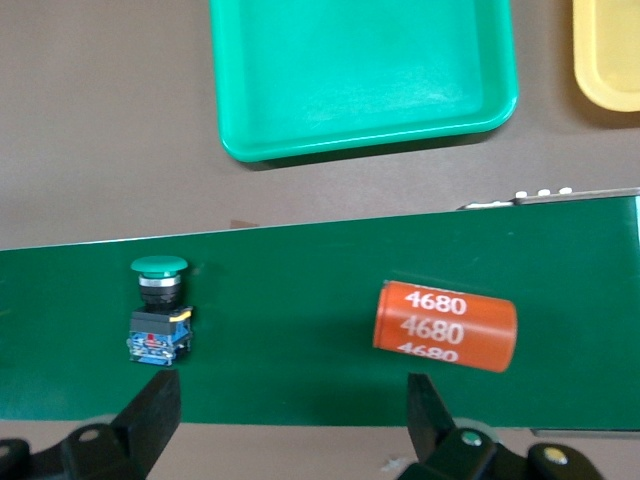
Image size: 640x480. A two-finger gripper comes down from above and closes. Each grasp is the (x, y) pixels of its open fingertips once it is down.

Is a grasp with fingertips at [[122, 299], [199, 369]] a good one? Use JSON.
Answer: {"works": true}

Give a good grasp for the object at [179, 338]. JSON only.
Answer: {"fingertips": [[130, 309], [198, 314]]}

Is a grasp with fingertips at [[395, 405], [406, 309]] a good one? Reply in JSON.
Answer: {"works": false, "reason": "finger_hits_object"}

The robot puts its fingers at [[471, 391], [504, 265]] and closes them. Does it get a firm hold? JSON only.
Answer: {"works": true}

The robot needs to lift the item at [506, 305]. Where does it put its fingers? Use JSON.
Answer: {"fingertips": [[430, 368], [446, 270]]}

